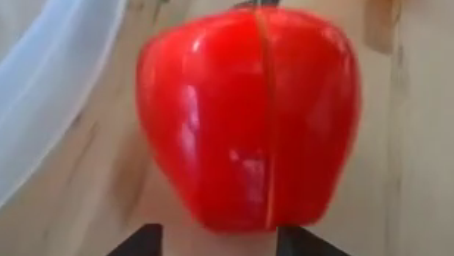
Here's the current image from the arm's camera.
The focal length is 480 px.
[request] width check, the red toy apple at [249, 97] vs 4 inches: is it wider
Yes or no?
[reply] no
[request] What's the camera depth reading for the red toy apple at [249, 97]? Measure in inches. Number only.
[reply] 3.7
